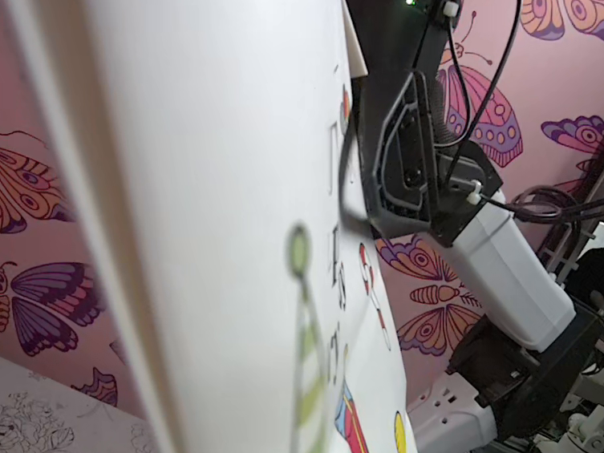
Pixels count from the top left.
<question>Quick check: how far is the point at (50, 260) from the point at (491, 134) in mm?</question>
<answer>About 592 mm</answer>
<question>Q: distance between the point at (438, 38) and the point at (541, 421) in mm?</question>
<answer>About 365 mm</answer>
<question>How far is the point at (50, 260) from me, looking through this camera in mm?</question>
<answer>About 717 mm</answer>
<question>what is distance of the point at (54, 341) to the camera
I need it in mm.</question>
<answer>About 737 mm</answer>
